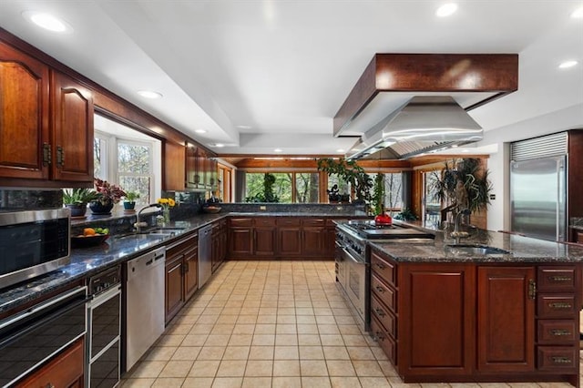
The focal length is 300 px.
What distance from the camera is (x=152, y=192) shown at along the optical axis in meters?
4.68

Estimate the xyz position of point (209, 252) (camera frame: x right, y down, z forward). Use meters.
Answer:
(-1.20, 0.86, 4.35)

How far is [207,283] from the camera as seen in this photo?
168 inches

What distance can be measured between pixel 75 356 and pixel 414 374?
2061 millimetres

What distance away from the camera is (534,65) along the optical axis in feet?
8.58

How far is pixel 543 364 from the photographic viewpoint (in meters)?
2.01

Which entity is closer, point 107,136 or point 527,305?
point 527,305

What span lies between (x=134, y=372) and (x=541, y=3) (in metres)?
3.61

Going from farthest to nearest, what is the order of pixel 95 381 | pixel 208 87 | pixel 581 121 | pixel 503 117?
pixel 503 117
pixel 581 121
pixel 208 87
pixel 95 381

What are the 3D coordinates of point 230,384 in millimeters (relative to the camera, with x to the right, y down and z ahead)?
(-414, 1304, 2023)

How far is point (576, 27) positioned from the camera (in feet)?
6.59

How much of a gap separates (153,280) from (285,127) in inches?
141

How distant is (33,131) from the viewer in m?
1.71

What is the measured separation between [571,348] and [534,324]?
1.00 ft

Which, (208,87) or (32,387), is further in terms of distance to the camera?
(208,87)

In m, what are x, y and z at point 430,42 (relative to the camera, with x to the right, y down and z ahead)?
(1.03, -1.12, 2.19)

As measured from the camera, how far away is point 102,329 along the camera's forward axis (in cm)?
178

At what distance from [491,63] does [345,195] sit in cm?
419

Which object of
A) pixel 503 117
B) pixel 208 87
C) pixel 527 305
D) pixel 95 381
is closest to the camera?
pixel 95 381

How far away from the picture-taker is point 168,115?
11.2 ft

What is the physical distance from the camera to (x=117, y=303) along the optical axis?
1934 millimetres

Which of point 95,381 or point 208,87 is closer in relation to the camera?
point 95,381

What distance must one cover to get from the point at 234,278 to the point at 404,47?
377cm
